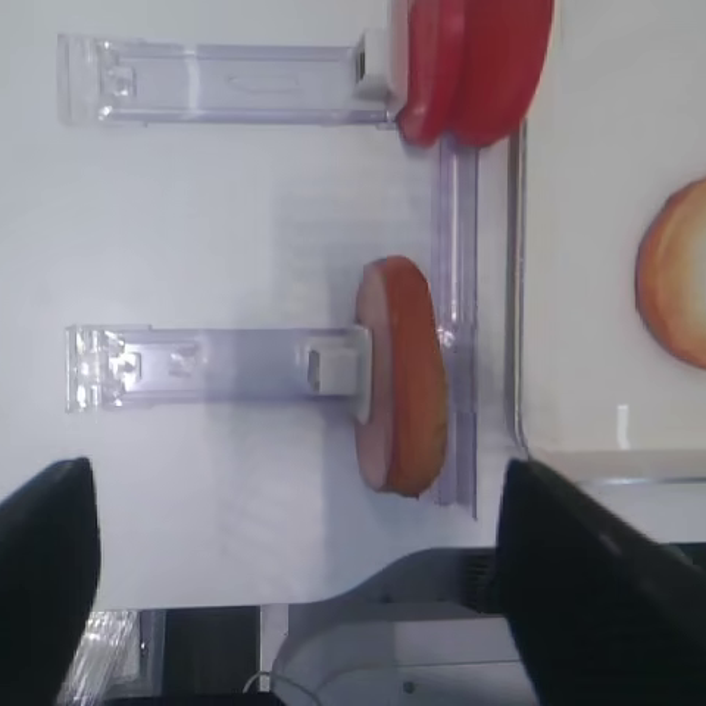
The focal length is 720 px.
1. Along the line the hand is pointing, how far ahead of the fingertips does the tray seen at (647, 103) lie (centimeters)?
Around 25.0 centimeters
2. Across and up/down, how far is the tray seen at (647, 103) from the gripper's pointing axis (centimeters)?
Right by 16.7 centimeters, up by 4.0 centimeters
